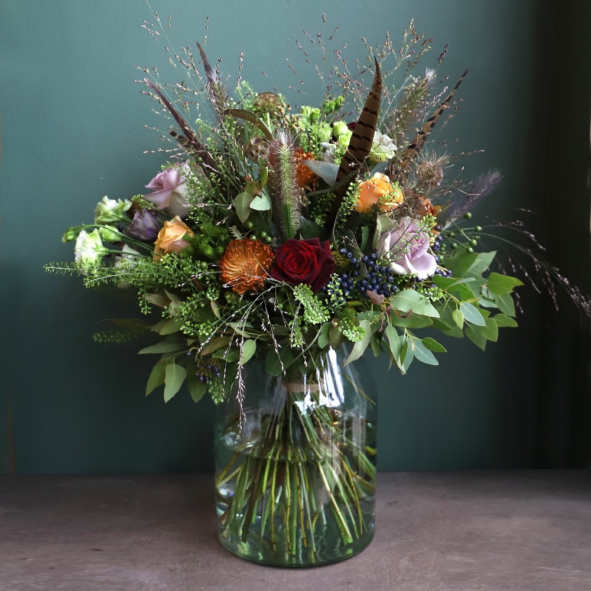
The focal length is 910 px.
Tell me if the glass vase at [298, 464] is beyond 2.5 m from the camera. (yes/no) no
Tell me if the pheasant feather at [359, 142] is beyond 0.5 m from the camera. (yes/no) yes
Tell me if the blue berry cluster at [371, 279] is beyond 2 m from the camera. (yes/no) no
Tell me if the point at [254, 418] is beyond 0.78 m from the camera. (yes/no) yes
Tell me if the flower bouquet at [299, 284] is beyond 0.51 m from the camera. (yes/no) yes
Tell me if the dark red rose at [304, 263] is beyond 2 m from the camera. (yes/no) no
